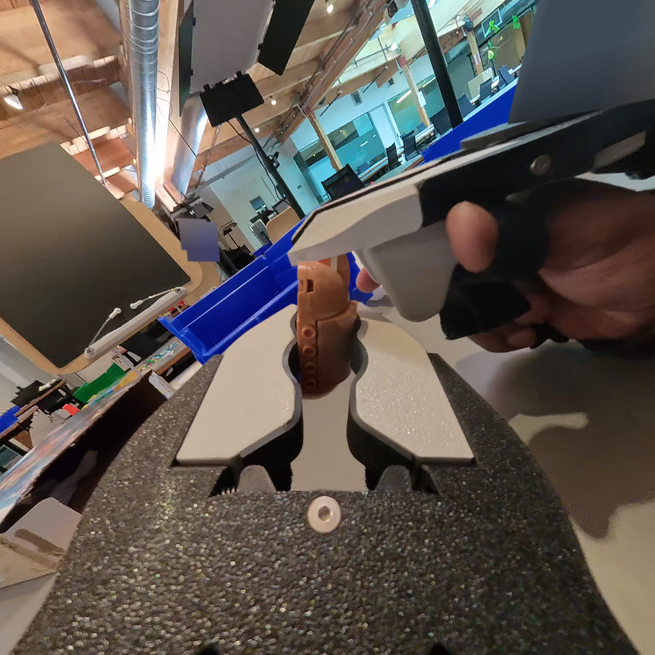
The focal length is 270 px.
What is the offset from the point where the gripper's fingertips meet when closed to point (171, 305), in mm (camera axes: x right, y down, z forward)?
(-337, -37, 450)

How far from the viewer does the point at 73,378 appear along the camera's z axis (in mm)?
4967

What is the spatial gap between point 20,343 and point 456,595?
72.1cm

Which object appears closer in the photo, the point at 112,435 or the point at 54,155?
the point at 112,435

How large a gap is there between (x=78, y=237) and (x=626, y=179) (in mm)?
838

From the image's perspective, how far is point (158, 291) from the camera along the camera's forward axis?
1.923ft

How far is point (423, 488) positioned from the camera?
6.3 cm

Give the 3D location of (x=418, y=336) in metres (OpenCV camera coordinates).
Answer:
(0.093, 0.009, 0.280)

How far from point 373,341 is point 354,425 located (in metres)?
0.04

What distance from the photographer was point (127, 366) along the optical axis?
3.23 metres

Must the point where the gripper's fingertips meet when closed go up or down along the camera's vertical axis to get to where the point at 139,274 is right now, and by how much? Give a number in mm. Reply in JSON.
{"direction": "up", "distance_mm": 103}

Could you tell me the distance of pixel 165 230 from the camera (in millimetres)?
613

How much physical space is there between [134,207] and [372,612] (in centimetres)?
76.3

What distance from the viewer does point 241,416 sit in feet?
0.24

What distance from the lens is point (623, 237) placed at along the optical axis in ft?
0.34

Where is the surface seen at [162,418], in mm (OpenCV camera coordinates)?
(-43, 24, 72)

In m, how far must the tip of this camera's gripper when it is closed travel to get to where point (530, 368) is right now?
0.15

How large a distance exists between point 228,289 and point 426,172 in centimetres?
49.0

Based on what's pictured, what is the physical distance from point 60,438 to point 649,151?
0.68 m

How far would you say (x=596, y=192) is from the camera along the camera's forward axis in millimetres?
106

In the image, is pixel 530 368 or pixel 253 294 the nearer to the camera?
pixel 530 368

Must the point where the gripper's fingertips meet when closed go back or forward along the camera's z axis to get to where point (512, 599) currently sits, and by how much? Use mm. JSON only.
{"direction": "back", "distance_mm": 104}

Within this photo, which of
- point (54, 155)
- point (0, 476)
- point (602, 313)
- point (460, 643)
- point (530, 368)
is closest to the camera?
point (460, 643)

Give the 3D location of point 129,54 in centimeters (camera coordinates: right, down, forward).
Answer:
(-169.6, -233.2, 235.0)

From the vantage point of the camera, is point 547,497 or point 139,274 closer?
point 547,497

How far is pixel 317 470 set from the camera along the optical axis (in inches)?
8.43

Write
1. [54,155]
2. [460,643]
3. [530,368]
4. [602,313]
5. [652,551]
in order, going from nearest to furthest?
[460,643]
[652,551]
[602,313]
[530,368]
[54,155]
